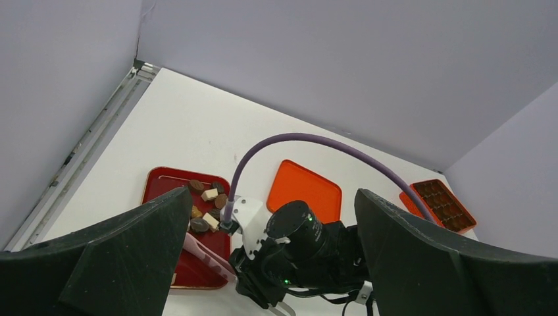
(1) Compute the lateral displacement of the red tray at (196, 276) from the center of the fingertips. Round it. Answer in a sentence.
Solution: I'd say 6 inches left.
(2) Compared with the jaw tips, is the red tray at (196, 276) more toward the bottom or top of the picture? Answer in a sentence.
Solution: The red tray at (196, 276) is closer to the bottom edge than the jaw tips.
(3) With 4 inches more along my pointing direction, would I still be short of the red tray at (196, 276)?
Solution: No.
